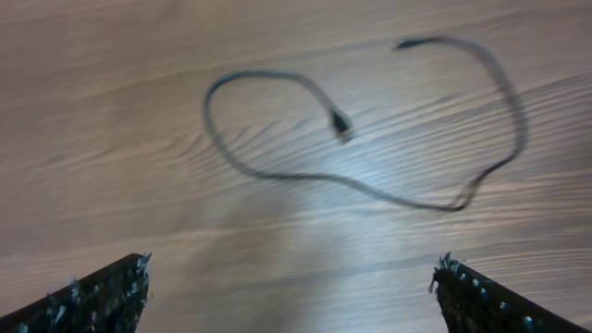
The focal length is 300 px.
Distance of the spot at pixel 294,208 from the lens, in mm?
About 374mm
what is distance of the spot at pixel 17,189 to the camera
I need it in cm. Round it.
About 39cm
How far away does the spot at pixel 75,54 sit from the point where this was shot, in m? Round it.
About 0.42m
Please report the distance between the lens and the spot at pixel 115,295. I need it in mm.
About 78mm
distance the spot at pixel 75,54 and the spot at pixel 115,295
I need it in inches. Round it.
About 19in
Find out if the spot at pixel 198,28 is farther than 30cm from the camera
Yes
